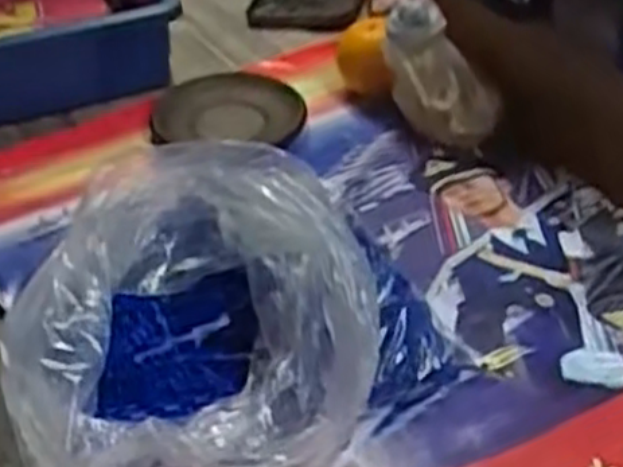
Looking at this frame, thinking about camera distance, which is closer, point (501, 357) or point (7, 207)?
point (501, 357)

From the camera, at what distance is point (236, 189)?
470mm

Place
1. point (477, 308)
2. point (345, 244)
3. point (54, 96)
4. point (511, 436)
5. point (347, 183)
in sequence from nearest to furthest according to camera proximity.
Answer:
1. point (345, 244)
2. point (511, 436)
3. point (477, 308)
4. point (347, 183)
5. point (54, 96)

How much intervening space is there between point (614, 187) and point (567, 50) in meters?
0.09

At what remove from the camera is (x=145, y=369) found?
1.554 feet

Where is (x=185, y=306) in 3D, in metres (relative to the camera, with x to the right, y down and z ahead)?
(-0.067, 0.038, 0.496)

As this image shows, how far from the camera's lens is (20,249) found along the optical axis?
2.000 ft

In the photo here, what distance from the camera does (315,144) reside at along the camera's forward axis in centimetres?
67.5

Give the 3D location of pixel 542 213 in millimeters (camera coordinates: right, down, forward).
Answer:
(146, -13, 599)

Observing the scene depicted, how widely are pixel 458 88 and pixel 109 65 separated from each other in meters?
0.27

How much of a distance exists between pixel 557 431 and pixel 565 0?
251 mm

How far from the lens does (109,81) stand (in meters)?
0.74

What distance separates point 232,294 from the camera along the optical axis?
0.50 meters

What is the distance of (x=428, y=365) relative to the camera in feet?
1.58

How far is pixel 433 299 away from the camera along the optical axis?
536mm

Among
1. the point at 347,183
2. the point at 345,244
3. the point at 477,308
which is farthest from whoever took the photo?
the point at 347,183

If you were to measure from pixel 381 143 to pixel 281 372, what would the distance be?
27.5 centimetres

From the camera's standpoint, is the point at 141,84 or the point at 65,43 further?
the point at 141,84

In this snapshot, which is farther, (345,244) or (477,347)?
(477,347)

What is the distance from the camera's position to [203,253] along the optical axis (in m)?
0.50

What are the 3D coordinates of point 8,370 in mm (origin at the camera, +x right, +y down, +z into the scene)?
(-132, 60, 407)

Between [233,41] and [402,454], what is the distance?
0.50 meters

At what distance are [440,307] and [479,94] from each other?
17.1cm
